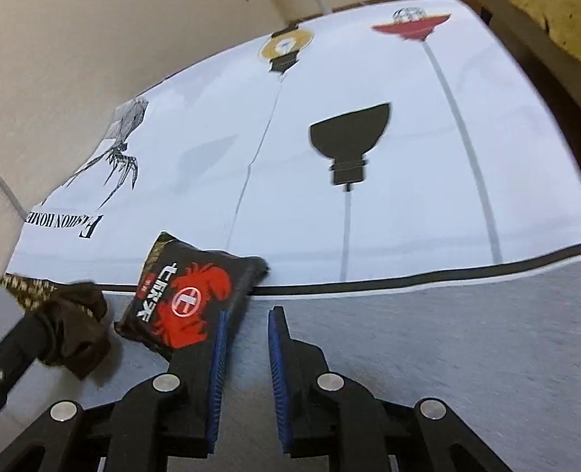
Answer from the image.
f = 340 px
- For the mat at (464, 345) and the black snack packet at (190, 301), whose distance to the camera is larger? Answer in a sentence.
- The black snack packet is further.
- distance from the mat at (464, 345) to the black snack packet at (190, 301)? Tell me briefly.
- Best guess: 120 millimetres.
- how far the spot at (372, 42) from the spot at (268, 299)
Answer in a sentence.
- I'd say 239 millimetres.
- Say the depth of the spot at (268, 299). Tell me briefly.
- 152 millimetres.
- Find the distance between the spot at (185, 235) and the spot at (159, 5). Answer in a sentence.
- It's about 614 millimetres.
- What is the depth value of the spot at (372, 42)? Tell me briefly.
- 255 millimetres.
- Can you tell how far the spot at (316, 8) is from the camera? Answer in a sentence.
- I'd say 1132 millimetres.
